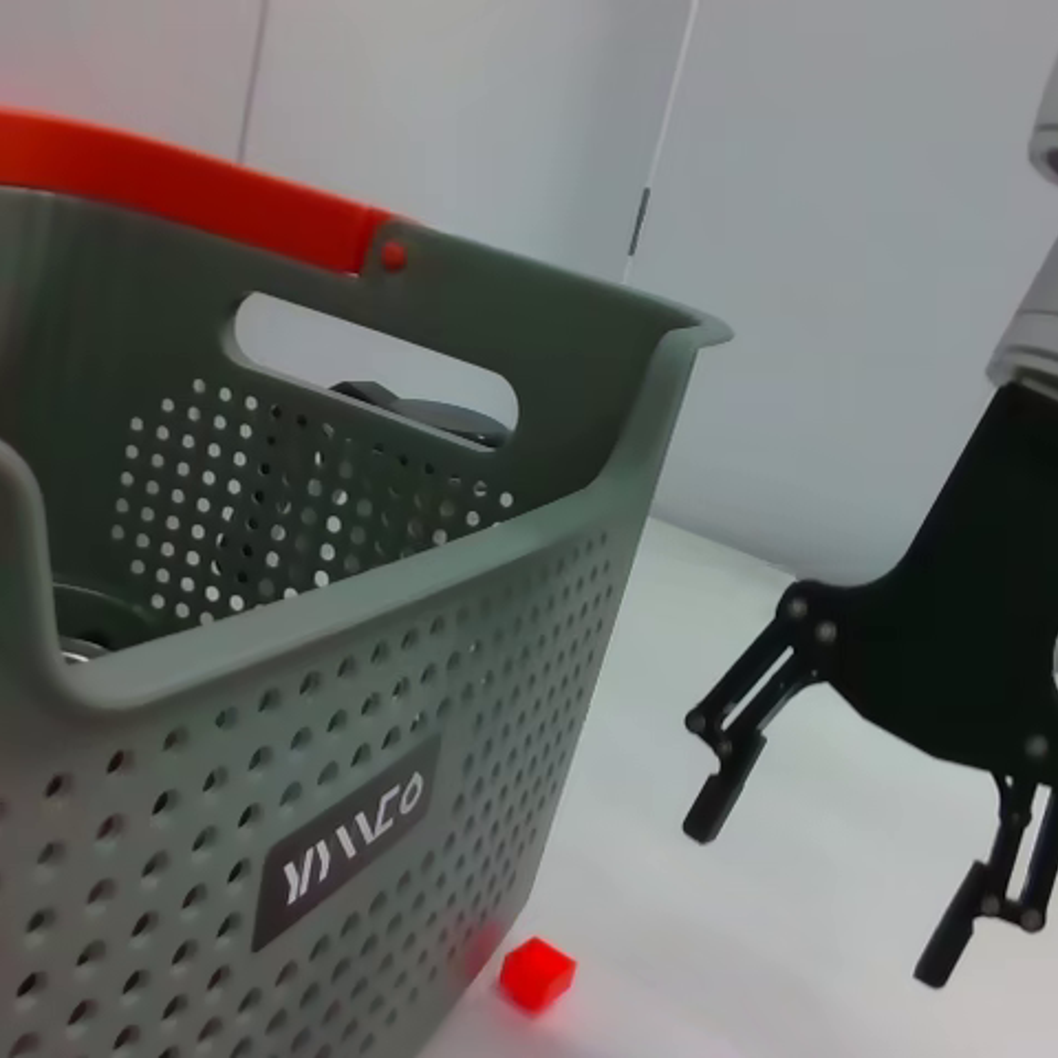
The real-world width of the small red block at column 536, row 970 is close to 18 mm.
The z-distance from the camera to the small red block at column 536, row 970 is 380 mm.
